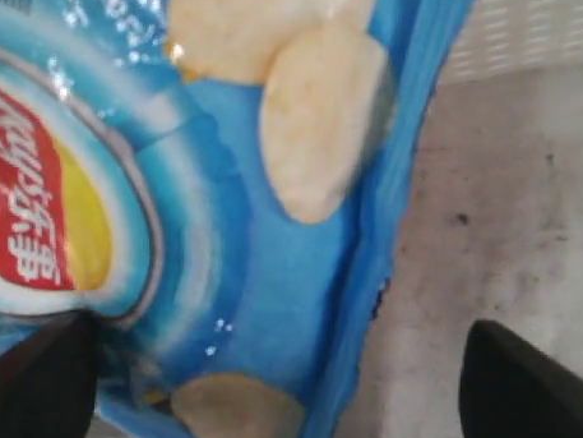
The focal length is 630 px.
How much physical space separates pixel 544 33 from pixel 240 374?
0.376ft

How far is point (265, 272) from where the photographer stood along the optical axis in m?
0.10

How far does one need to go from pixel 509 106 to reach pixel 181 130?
12.9cm

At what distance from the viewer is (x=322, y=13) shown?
80 mm

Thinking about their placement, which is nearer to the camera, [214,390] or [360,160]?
[360,160]

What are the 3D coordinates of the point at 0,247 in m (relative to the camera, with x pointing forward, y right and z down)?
(0.109, -0.051, 0.005)

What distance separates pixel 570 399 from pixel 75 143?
0.08 m

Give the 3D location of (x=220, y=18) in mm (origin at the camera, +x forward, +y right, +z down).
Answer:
(80, -9, -26)

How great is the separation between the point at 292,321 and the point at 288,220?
2.0 cm

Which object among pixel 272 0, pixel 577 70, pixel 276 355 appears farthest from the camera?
pixel 577 70

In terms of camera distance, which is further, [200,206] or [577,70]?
[577,70]

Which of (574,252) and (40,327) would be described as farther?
(574,252)

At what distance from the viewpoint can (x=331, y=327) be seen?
0.352ft

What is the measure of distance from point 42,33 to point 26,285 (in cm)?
4.7

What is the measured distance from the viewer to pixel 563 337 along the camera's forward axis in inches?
7.15

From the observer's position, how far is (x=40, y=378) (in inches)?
3.64

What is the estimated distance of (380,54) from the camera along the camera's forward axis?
84mm

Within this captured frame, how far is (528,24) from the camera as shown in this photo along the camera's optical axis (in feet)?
0.51

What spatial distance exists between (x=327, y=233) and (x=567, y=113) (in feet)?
0.38

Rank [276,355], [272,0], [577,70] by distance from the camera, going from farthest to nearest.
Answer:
[577,70] > [276,355] > [272,0]

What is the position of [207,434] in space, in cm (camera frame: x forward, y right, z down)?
(12.3, -1.6, 4.2)

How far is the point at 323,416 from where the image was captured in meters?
0.12

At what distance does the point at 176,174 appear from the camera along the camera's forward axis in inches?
3.58
